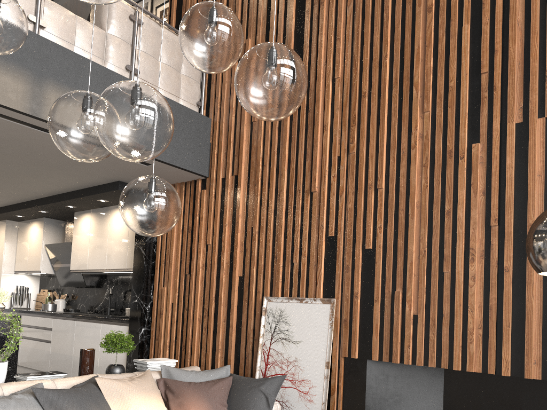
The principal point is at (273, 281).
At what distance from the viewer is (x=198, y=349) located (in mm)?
4623

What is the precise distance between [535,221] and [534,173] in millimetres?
1771

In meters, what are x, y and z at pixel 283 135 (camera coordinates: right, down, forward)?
(0.09, -1.29, 4.15)

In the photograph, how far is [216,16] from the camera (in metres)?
1.60

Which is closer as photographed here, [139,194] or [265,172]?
[139,194]

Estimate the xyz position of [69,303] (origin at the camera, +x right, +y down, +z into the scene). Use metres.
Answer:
(-3.13, 0.34, 7.16)

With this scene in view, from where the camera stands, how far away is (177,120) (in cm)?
441

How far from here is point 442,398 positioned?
141 inches

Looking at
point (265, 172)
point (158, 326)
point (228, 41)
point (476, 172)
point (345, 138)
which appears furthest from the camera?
point (158, 326)

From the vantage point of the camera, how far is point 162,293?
499 cm

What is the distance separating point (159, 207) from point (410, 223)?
215 cm

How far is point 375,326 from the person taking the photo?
11.4 ft

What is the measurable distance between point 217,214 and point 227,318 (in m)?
1.03

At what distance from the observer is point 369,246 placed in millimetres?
3545

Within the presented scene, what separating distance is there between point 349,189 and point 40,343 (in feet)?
16.0

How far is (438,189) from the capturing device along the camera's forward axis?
327cm

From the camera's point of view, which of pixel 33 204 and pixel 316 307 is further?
pixel 33 204

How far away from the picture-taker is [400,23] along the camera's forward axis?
3.56 metres

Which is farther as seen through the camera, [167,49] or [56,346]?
[56,346]

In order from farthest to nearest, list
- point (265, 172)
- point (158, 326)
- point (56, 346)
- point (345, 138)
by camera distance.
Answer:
point (56, 346) → point (158, 326) → point (265, 172) → point (345, 138)

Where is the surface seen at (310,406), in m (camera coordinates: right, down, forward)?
(0.29, 0.98, 3.66)

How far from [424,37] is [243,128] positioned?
5.78 feet

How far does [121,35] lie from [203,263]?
2139 mm
